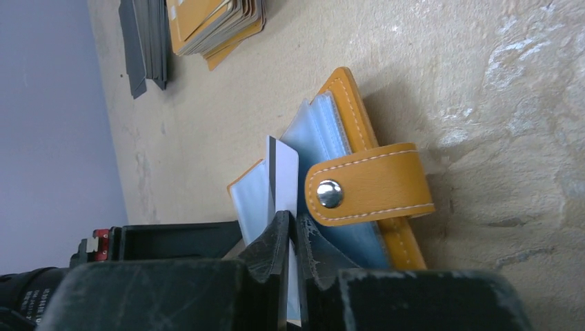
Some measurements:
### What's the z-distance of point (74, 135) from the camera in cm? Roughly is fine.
61 centimetres

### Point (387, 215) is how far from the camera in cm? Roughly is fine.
9 centimetres

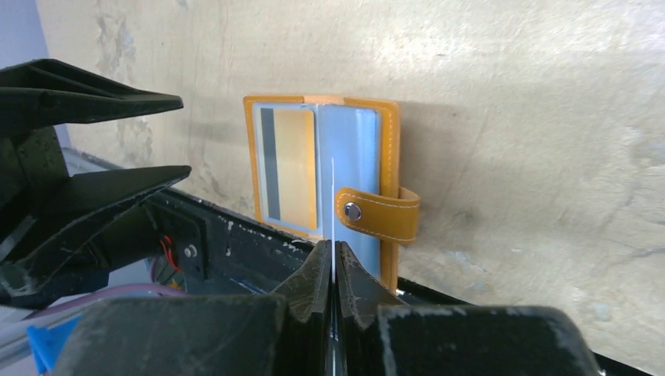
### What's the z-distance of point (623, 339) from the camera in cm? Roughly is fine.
16 centimetres

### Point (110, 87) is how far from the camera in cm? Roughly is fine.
22 centimetres

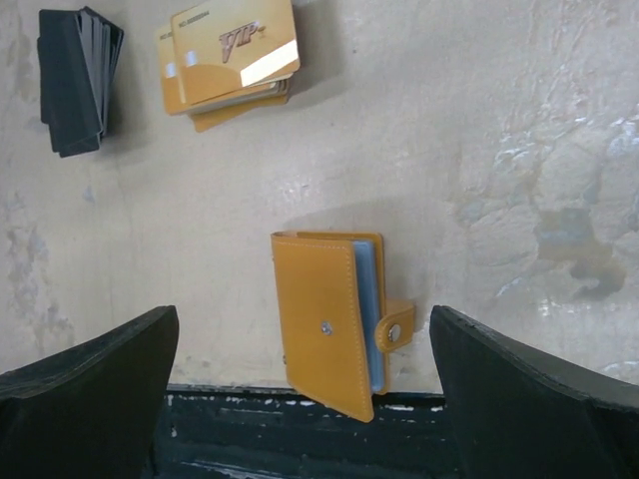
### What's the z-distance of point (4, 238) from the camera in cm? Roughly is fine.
47 centimetres

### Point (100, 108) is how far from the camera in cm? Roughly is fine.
32 centimetres

